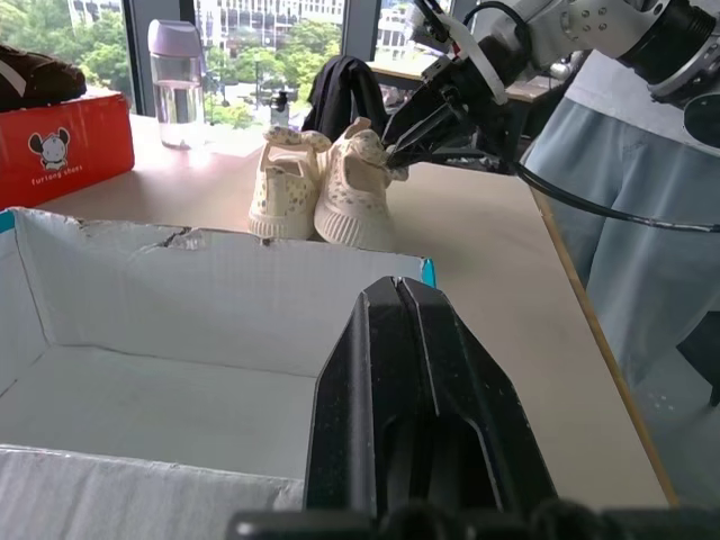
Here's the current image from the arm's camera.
(1) I'd like to know which is nearer the camera: pixel x=296, y=520 or the box at x=170, y=336. Tell me briefly.
Solution: Pixel x=296, y=520 is closest.
(2) Relative to the camera, is pixel x=574, y=305 farther off than pixel x=318, y=145? True or false?
Solution: false
(3) What's the z-distance of pixel x=37, y=408 from the camera? Tell me briefly.
Solution: About 21.9 cm from the camera.
(4) Along the viewing direction, how far away is pixel x=590, y=379? Tell me briefly.
Solution: Roughly 29.1 cm from the viewpoint.
(5) Give me the depth of pixel x=218, y=370. Tell me briefly.
Solution: Pixel x=218, y=370 sits about 25.0 cm away.
(6) Pixel x=241, y=361: less than 60 cm from camera? True or false?
Solution: true
(7) What's the 3D distance pixel x=296, y=520 to the box at x=170, y=336? Tell me briefly.
Solution: roughly 22.1 cm
